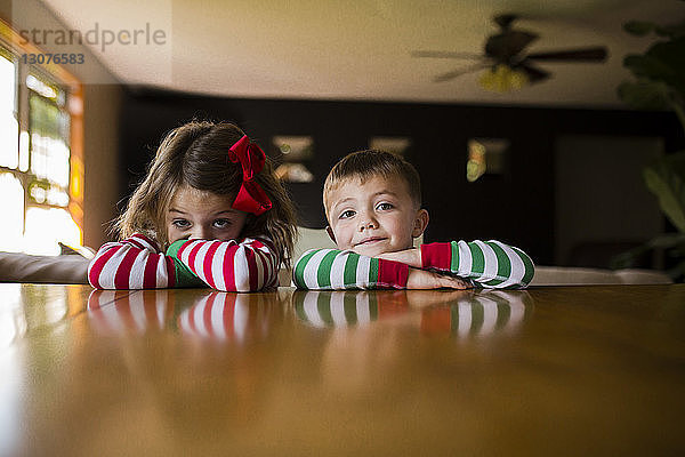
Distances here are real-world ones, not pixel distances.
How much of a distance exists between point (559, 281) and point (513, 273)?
119 cm

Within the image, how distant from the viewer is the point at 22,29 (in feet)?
10.3

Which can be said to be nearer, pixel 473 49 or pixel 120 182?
pixel 473 49

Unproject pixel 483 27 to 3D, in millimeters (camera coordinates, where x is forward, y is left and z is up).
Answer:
(3863, -987, 1402)

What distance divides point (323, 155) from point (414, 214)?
4.81m

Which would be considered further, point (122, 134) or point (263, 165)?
point (122, 134)

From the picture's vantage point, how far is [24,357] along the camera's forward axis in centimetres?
22

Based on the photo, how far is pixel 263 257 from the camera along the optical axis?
76cm

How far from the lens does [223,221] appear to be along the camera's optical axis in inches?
35.3

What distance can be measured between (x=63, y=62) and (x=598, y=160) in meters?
5.43

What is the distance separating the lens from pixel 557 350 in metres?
0.24

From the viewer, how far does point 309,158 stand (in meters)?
5.67

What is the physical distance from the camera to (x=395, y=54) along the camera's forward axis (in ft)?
14.3

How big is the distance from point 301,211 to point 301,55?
1645 mm

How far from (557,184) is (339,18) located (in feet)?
11.6

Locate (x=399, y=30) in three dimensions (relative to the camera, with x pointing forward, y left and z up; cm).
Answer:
(389, -40, 139)

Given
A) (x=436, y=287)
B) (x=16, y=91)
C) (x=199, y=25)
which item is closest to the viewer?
(x=436, y=287)

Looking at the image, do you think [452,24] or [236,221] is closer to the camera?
[236,221]

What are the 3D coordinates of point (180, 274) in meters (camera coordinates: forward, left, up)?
(0.79, 0.23, -0.07)

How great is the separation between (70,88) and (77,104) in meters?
0.12

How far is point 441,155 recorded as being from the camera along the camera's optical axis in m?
5.81

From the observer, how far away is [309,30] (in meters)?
3.88

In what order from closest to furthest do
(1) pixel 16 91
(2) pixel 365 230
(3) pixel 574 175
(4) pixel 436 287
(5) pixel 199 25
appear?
1. (4) pixel 436 287
2. (2) pixel 365 230
3. (1) pixel 16 91
4. (5) pixel 199 25
5. (3) pixel 574 175
